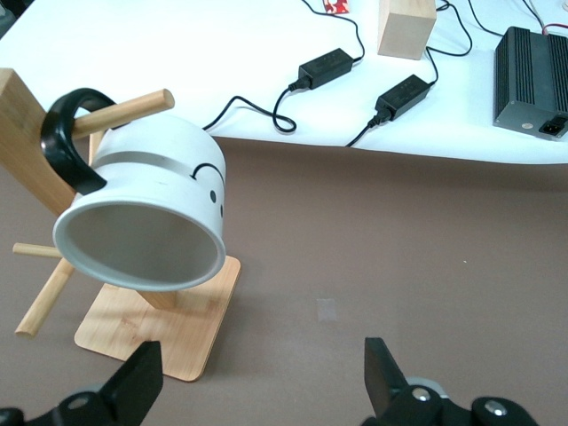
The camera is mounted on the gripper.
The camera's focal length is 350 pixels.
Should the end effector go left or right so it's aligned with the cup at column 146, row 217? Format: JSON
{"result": "left"}

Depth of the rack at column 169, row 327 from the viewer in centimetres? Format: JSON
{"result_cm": 41.8}

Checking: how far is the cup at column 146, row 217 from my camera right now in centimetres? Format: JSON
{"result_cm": 24.2}

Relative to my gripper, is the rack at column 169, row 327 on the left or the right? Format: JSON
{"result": "left"}

